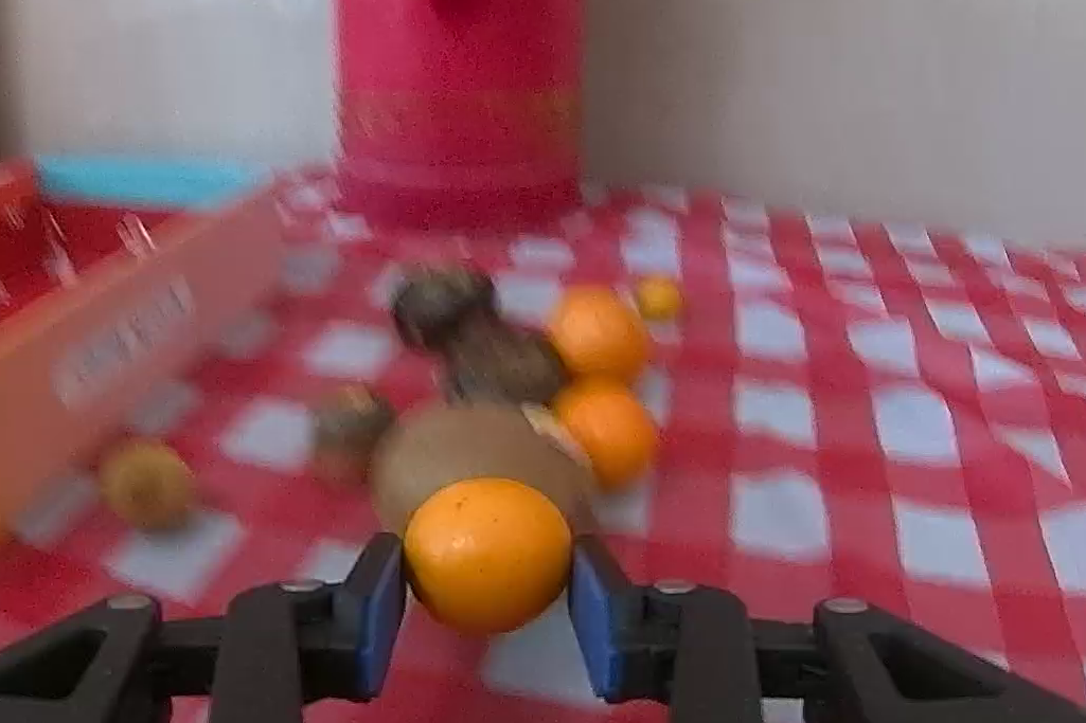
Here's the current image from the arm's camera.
Suppose the arm on whichever side of the frame is closer handles the yellowish fruit at pixel x=145, y=485. Is that the left-side arm?
Answer: yes
If the small orange at pixel x=490, y=556 and the yellowish fruit at pixel x=145, y=485 swapped places, which way would the yellowish fruit at pixel x=145, y=485 have to move across the image, right or left?
Answer: right
A helper must lay a rope straight from the camera to one object. Which requires the longest rope, the yellowish fruit at pixel x=145, y=485 or the small orange at pixel x=490, y=556?
Answer: the yellowish fruit
